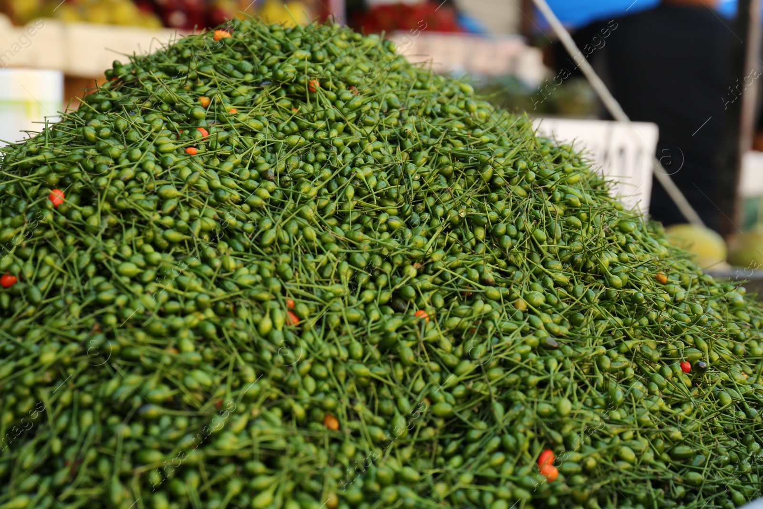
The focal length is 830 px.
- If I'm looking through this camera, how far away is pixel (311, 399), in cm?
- Close to 93.9 cm.
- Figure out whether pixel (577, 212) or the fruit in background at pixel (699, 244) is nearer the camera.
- Pixel (577, 212) is closer to the camera.
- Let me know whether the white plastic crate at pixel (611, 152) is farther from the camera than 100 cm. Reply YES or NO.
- YES
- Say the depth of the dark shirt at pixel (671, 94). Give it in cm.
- The camera is 190.1 cm from the dark shirt at pixel (671, 94).
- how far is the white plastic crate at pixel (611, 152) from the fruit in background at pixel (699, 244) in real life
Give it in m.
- Approximately 0.255 m.
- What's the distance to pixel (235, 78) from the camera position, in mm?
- The depth is 1107 mm.
